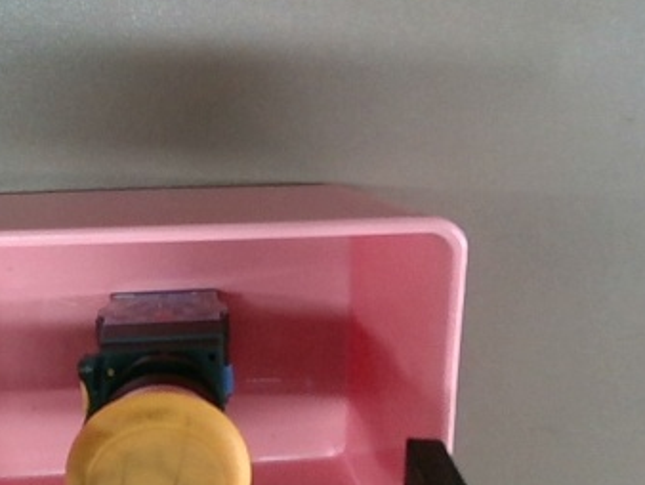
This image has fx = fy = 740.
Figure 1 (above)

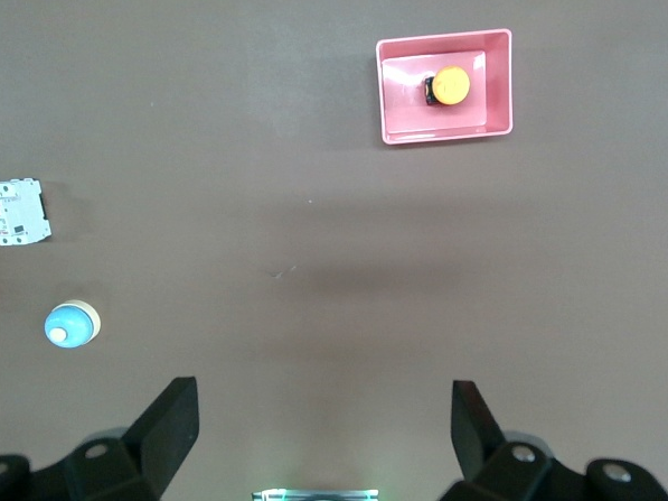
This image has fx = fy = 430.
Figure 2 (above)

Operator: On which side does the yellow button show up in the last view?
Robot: Right
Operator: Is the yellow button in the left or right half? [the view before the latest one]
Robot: Left
